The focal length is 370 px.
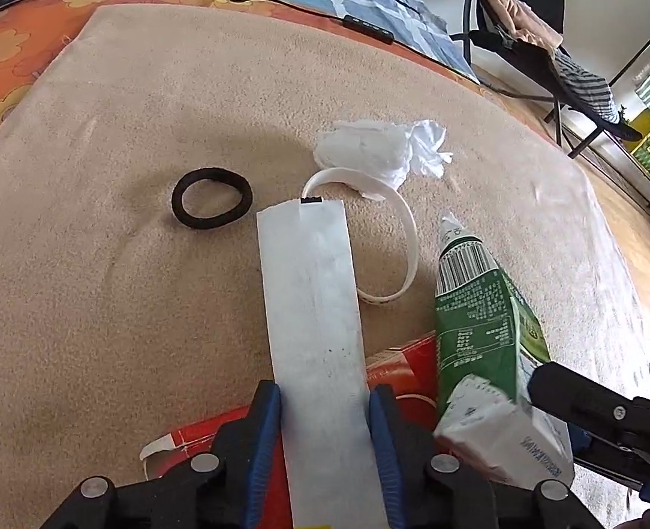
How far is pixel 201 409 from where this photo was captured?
0.406 ft

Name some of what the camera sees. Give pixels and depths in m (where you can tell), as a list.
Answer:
- black hair tie [211,199]
- white band [398,238]
- tan blanket [80,293]: 0.126 m
- crumpled white tissue [381,152]: 0.180 m
- long white paper bag [314,305]: 0.125 m

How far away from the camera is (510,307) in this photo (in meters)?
0.135

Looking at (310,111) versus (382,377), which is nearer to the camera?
(382,377)

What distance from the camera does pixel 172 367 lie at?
0.419ft

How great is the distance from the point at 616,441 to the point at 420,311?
117 millimetres

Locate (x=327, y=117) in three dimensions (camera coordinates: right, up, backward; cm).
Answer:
(0.2, 10.0, -24.0)

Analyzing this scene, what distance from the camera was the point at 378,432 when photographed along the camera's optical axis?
95mm

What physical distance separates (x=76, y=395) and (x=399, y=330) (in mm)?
146

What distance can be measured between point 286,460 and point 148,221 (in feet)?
0.386

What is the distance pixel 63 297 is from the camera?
12.2cm

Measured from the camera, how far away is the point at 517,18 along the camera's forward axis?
2.952ft

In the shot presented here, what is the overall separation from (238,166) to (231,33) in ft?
0.529

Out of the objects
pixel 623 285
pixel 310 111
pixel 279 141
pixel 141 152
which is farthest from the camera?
pixel 623 285

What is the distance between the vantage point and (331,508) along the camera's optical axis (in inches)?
3.61

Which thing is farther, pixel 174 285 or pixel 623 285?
pixel 623 285

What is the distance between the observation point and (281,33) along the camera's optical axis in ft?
0.926

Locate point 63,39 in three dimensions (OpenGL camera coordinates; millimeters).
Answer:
(-219, 199, -212)
